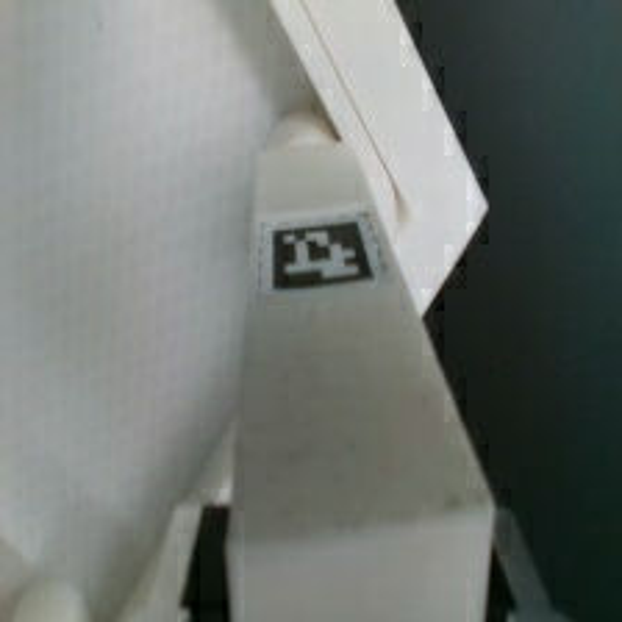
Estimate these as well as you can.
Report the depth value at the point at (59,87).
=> It's 6.2 inches away.
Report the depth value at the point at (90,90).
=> It's 6.3 inches away.
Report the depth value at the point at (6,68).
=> It's 6.1 inches away.
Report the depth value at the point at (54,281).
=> It's 6.8 inches away.
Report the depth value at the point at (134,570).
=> It's 8.1 inches away.
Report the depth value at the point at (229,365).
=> It's 7.4 inches away.
